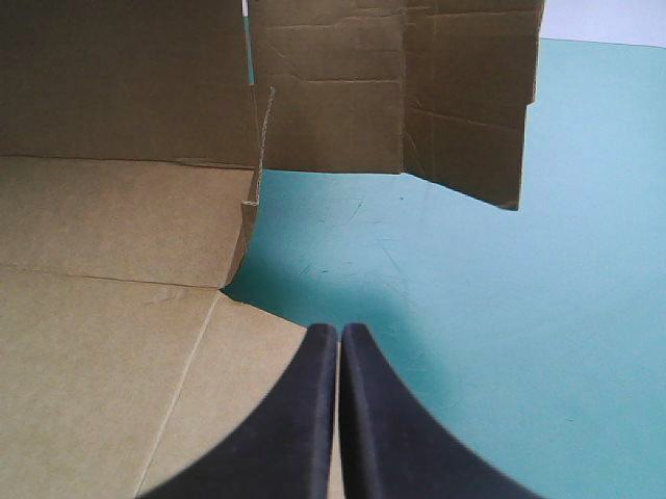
[request] Is the box near [105, 292] less than 60 cm away from the gripper tips or not?
[reply] yes
